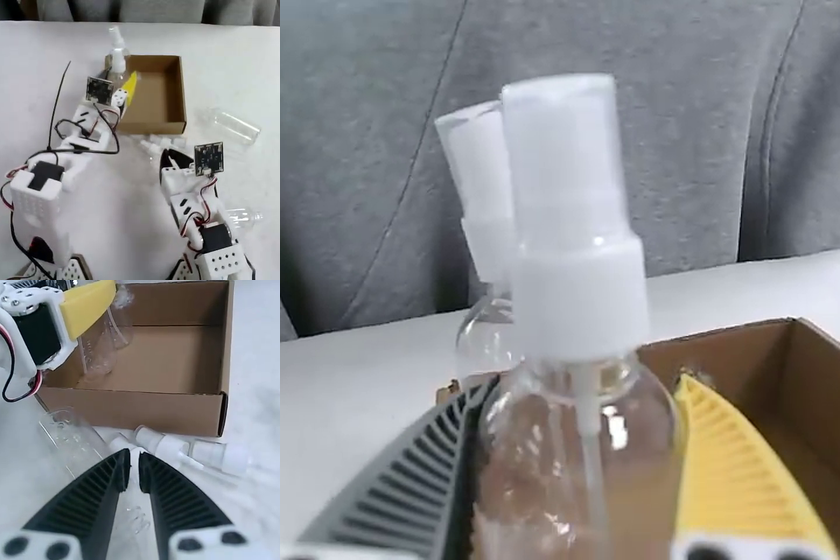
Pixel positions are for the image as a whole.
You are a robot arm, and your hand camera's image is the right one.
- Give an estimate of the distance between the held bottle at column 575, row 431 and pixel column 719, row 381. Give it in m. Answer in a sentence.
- The actual distance between the held bottle at column 575, row 431 and pixel column 719, row 381 is close to 0.213 m.
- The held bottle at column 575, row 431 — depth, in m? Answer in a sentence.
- Measured from the camera, the held bottle at column 575, row 431 is 0.099 m away.
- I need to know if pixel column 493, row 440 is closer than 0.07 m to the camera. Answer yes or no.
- no
